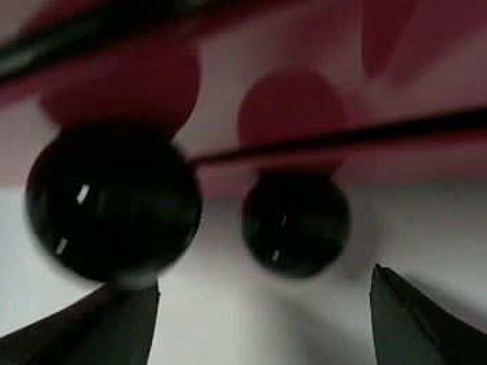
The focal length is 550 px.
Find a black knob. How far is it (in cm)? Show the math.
Position in the image: (113, 201)
Edge pixels: (53, 142), (174, 263)
Span in the image = sqrt((174 - 53)^2 + (263 - 142)^2) = 171 px
Physical span: about 3.1 cm
Depth = focal length * physical span / span in the image = 550 * 3.1 / 171 = 10.0 cm
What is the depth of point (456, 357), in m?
0.086
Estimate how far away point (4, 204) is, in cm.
29.3
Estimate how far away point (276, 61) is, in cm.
8.2
